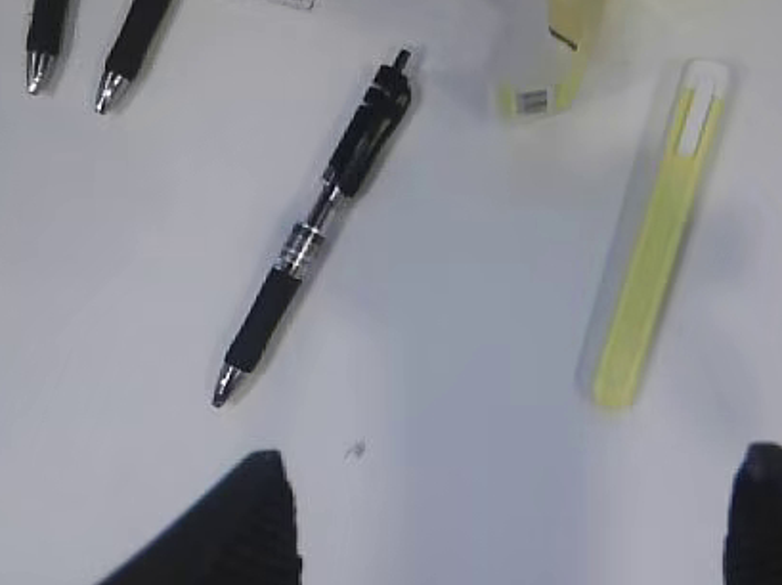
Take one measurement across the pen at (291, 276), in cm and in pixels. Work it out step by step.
Real span ≈ 14.5 cm
Endpoints: (220, 407), (409, 61)
Span in the image = √((409 - 220)² + (407 - 61)²) = 394 px
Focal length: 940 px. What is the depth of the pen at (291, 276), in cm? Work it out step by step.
Depth = focal length × real span / span in the image = 940 × 14.5 / 394 = 34.6 cm
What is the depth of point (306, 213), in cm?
35.0
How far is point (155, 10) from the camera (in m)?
0.360
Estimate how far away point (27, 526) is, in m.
0.348
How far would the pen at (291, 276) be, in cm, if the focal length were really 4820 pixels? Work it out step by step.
Depth = focal length × real span / span in the image = 4820 × 14.5 / 394 = 177.4 cm
